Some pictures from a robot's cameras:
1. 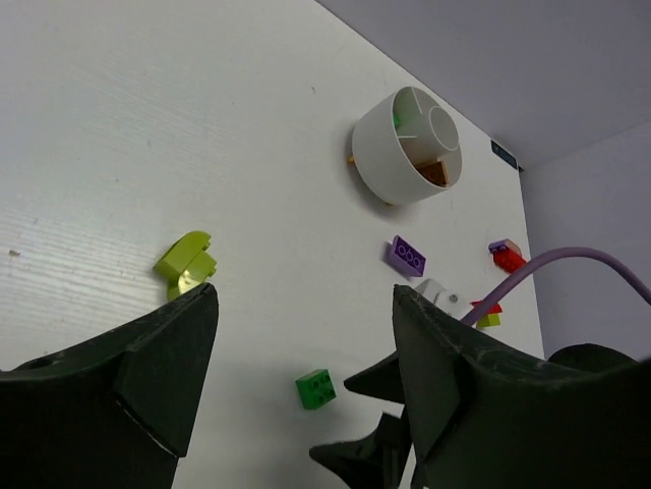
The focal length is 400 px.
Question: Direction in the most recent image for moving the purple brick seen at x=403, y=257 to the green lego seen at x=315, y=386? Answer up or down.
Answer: down

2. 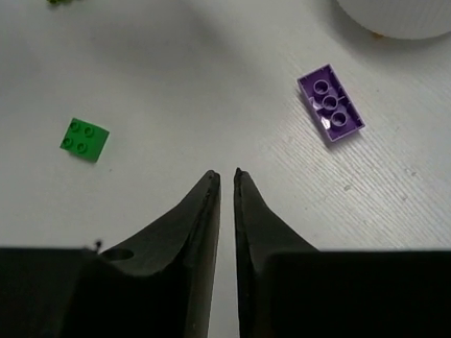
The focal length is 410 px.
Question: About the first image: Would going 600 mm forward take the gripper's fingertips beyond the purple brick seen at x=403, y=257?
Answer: Yes

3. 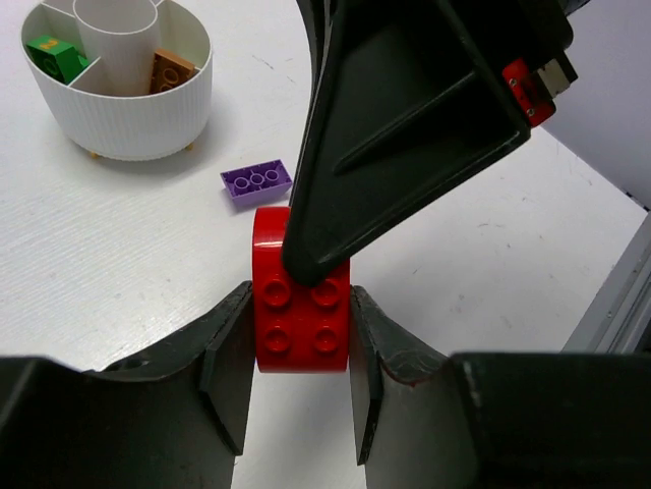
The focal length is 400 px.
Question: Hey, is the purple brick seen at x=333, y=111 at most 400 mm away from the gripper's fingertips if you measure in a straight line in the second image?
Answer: Yes

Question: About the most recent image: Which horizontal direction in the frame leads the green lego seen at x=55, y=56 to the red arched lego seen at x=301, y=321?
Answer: right

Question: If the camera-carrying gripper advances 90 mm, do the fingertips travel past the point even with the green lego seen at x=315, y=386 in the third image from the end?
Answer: Yes

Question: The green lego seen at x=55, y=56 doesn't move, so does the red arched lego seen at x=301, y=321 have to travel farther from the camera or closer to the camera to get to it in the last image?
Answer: farther

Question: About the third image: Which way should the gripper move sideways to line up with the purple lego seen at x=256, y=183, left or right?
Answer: left

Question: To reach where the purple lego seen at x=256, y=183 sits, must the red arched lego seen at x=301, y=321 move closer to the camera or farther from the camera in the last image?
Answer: farther

